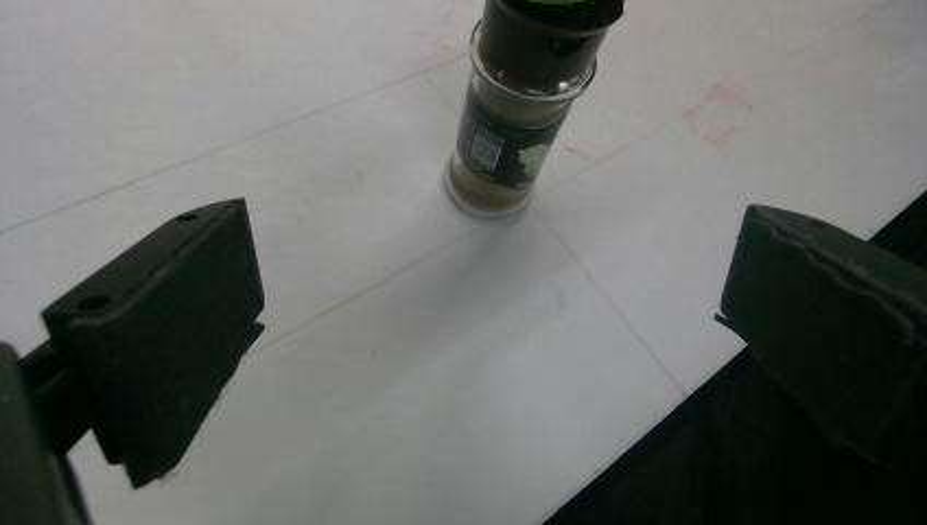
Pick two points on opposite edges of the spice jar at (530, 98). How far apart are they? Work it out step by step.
Physical span ≈ 3.5 cm
Opposite edges: (470, 72), (566, 115)
Span in pixels = √((566 - 470)² + (115 - 72)²) = 105 px
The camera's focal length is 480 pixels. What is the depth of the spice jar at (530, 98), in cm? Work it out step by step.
Depth = focal length · physical span / span in pixels = 480 · 3.5 / 105 = 16.0 cm
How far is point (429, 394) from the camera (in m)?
0.176
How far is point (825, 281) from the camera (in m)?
0.069
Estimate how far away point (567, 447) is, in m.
0.175
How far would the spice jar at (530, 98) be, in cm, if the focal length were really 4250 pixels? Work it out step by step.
Depth = focal length · physical span / span in pixels = 4250 · 3.5 / 105 = 141.7 cm
